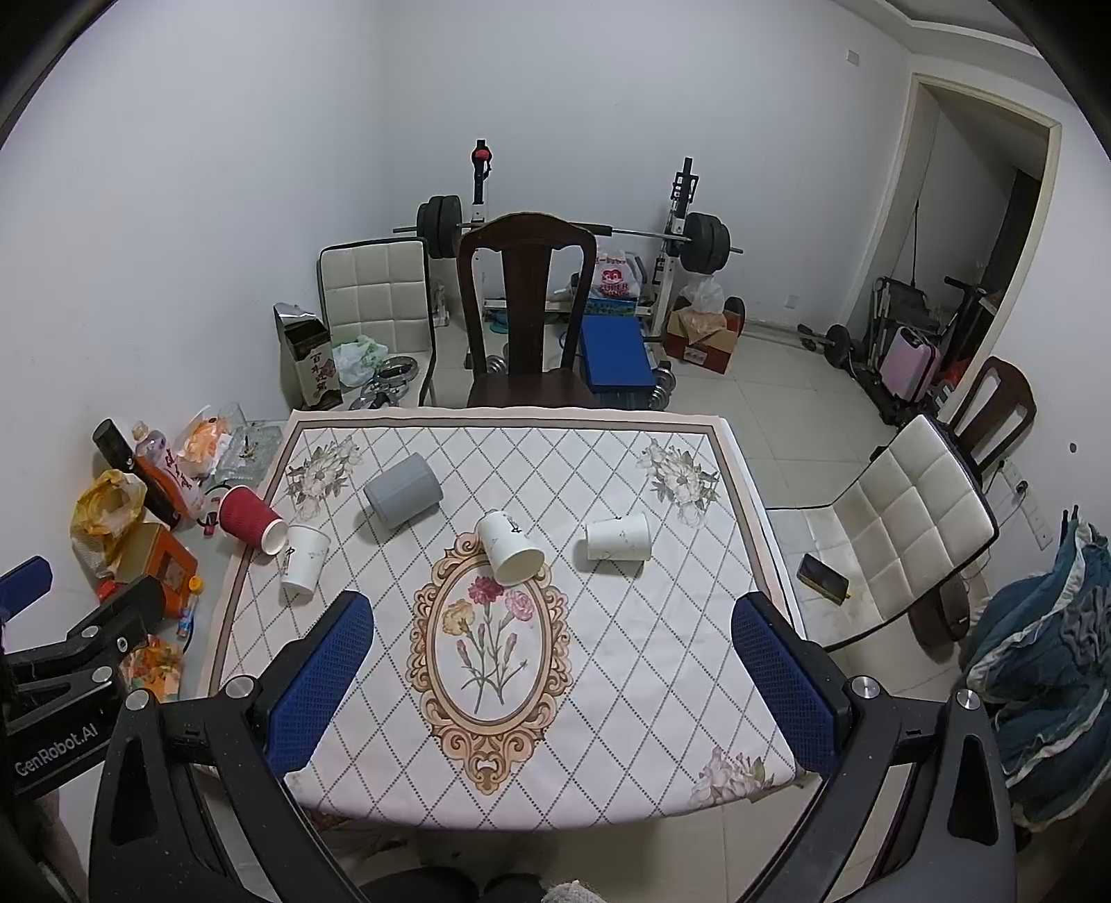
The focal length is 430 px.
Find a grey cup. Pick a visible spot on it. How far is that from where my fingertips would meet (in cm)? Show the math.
Where the fingertips would meet: at (555, 589), depth ≈ 12.9 cm
Grey cup: at (407, 490), depth ≈ 59.2 cm
Forward = object depth - fingertip depth = 59.2 - 12.9 = 46.3 cm
Right of the fingertips ≈ -21.0 cm
Down from the fingertips ≈ -0.9 cm
Distance = √(forward² + right² + down²) = √(46.3² + (-21.0)² + (-0.9)²) = 50.8 cm
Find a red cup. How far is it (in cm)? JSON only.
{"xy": [244, 515], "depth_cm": 53.5}
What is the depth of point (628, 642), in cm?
53.4
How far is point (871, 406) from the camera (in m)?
2.19
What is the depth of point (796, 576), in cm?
94.0
